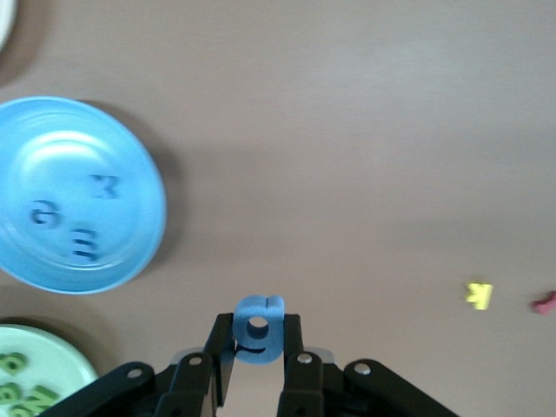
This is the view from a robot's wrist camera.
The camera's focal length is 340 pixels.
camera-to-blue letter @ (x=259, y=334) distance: 15.1 cm.
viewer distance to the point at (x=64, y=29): 30.7 cm.
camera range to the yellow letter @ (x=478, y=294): 38.5 cm.
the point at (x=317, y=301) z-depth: 38.9 cm.
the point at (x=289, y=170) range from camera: 34.7 cm.
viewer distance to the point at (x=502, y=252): 37.9 cm.
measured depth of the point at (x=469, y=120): 33.9 cm.
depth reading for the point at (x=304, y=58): 31.9 cm.
